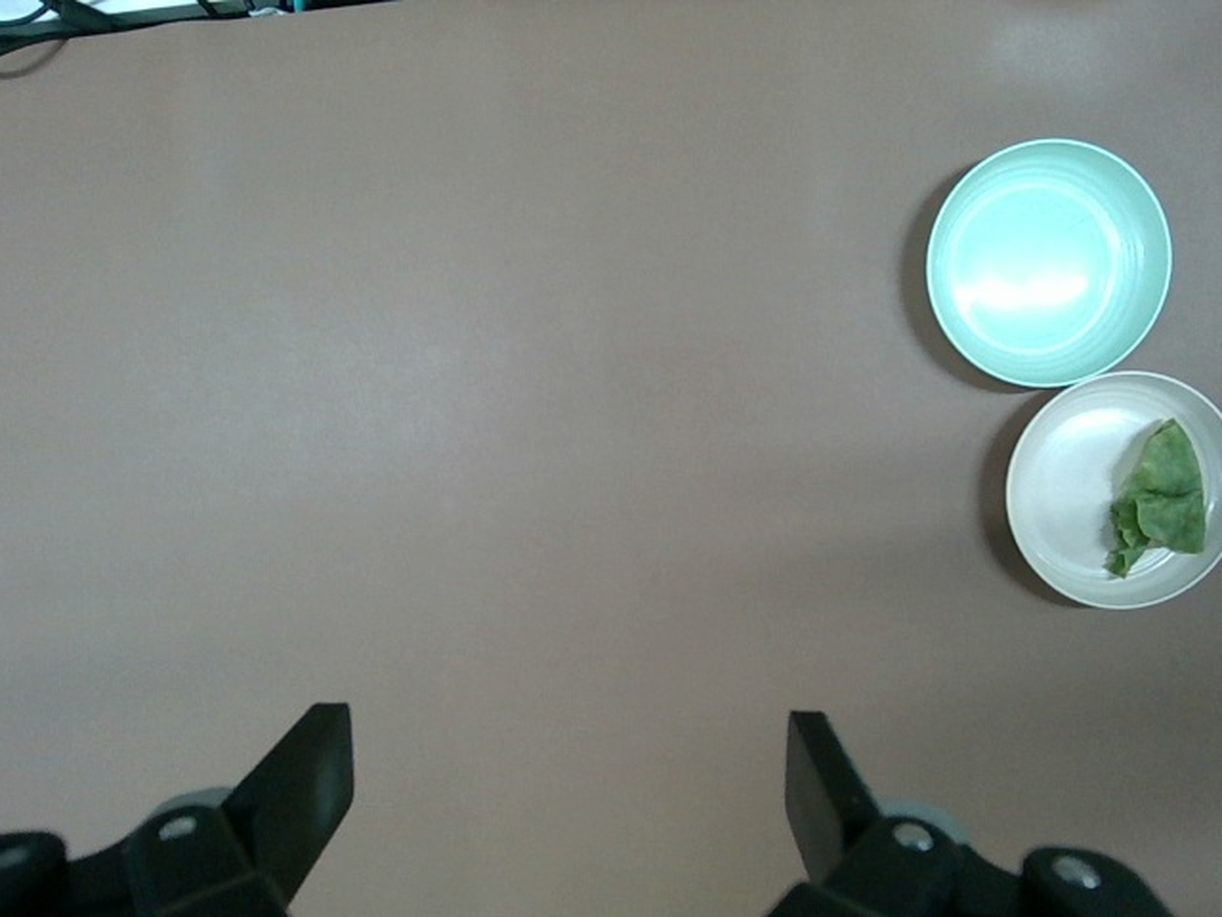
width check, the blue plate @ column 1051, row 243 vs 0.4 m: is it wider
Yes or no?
No
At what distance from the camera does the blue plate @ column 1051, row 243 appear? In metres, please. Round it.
About 0.61 m.
